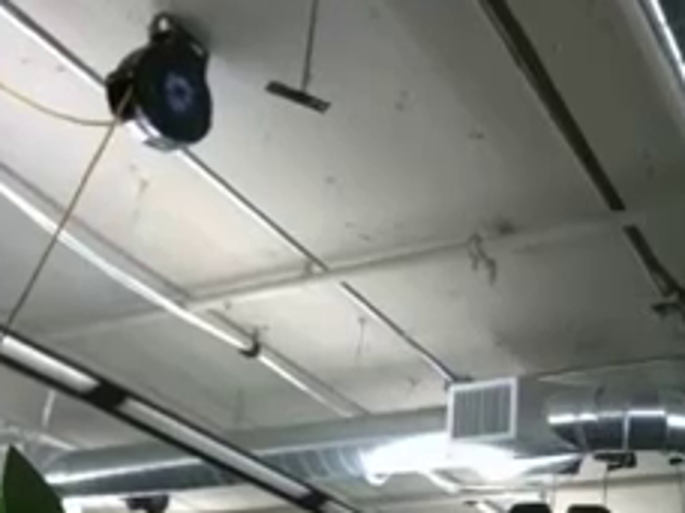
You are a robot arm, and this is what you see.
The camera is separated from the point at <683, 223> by 2969 mm.
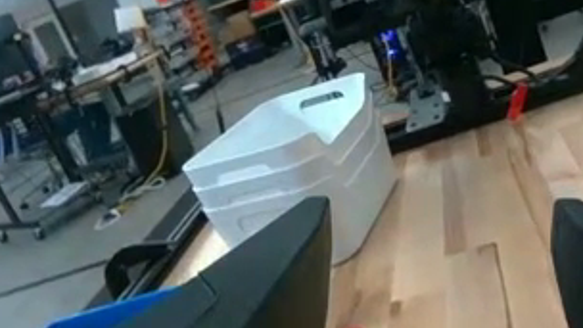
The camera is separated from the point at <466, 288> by 423 mm.
